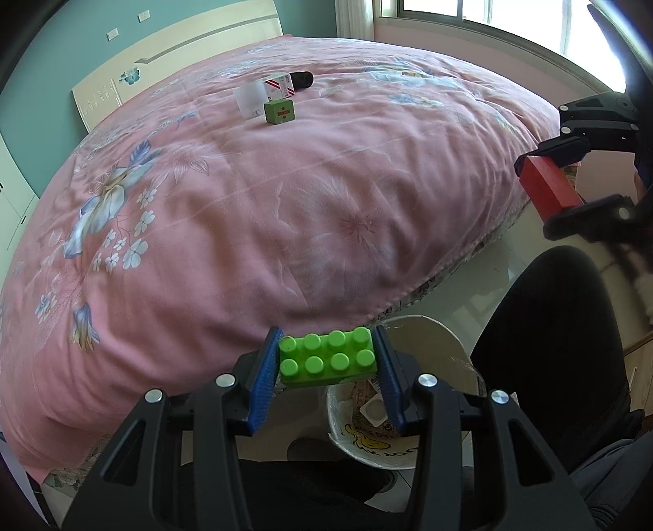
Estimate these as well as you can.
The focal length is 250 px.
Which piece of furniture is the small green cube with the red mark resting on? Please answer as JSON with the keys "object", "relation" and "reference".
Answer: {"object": "small green cube", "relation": "on", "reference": "bed"}
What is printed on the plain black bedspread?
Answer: The bedspread is pink, with a floral print.
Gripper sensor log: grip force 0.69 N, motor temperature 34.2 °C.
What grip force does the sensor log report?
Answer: 0.69 N
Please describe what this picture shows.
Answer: The picture shows a bedroom with a large bed on which several small objects rest, while grippers hold toy-like blocks near a seated person's legs and a bin on the floor.
From this vantage point, how far off is the green studded brick at (327, 358)? In inches, please. Answer in JSON.
Answer: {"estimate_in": 4.0}
Are the camera and the white trash bin at (429, 327) more than 30 inches apart? Answer in JSON.
Answer: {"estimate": false}
What's the depth to the point at (518, 144)? In inches, please. Answer in JSON.
Answer: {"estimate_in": 10.6}
